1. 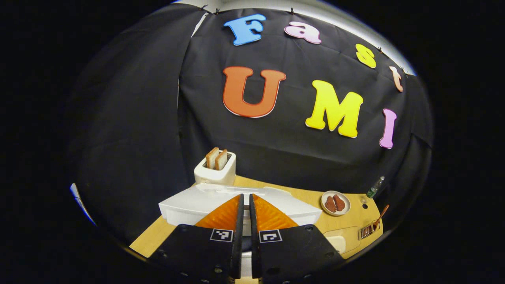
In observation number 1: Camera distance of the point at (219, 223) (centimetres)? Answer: roughly 6.8 cm
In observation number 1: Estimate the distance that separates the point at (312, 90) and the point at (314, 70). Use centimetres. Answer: roughly 14.1 cm
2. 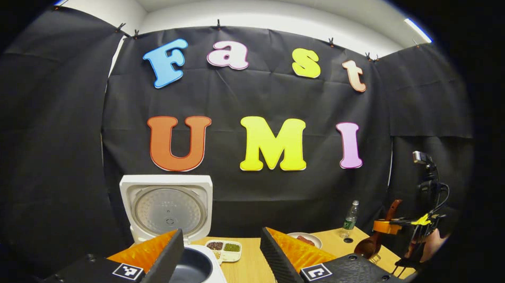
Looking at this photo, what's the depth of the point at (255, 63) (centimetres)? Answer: roughly 83.2 cm
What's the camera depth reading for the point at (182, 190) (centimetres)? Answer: roughly 34.9 cm
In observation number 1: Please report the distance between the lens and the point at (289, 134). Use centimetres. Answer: roughly 62.0 cm
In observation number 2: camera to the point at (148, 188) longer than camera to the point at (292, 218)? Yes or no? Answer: no
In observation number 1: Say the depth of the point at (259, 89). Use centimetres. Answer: roughly 56.9 cm
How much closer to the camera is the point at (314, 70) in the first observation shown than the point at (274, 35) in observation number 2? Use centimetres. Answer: 36.5 cm
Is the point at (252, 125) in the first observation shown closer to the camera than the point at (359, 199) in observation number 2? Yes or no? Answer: yes
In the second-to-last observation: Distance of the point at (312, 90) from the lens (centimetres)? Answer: roughly 53.3 cm
